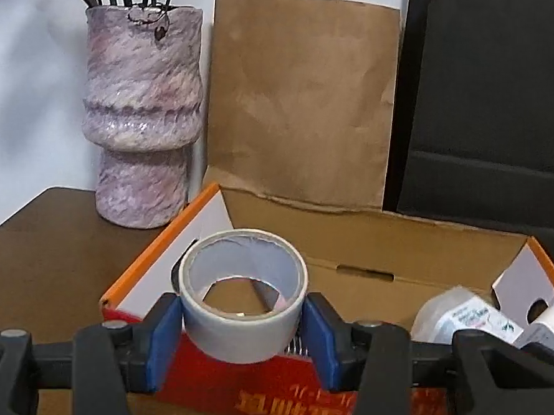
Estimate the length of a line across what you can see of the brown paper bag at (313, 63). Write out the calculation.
Actual span ~ 20.0 cm
Edges: (211, 55), (396, 71)
Span in the image = sqrt((396 - 211)**2 + (71 - 55)**2) = 186 px
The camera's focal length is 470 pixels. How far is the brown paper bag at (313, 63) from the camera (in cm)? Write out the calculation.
Depth = focal length * actual span / span in the image = 470 * 20.0 / 186 = 50.5 cm
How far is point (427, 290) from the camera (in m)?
0.421
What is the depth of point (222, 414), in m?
0.263
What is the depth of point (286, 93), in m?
0.476
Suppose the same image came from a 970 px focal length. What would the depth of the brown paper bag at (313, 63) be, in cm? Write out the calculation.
Depth = focal length * actual span / span in the image = 970 * 20.0 / 186 = 104.3 cm
